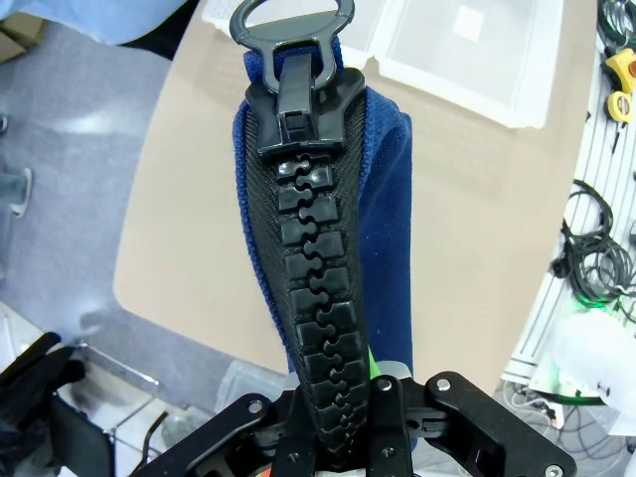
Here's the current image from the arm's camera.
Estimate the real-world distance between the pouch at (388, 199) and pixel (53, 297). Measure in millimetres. 2015mm
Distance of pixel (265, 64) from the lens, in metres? 0.089m
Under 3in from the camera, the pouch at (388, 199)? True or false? False
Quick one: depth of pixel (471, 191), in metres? 0.439m
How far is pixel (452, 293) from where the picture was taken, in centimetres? 45.8cm
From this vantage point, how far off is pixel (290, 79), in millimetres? 84mm
